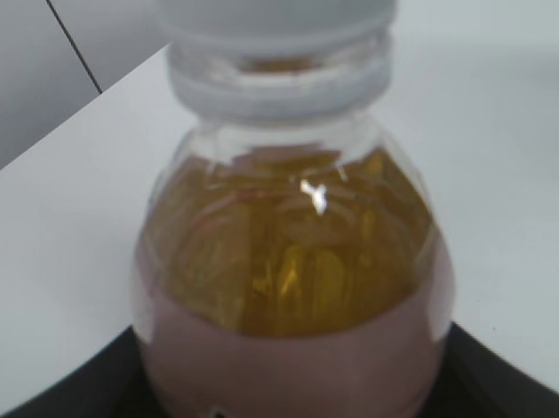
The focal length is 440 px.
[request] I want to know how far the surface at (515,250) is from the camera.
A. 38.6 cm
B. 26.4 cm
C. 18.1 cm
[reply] B
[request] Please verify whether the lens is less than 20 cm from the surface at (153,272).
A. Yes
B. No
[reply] B
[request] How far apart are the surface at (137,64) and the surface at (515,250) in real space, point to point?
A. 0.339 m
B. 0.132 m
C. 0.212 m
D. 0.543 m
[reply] D
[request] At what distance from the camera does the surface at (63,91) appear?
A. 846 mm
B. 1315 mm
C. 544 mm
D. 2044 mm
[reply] C
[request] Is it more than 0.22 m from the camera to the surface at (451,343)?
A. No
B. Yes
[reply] A
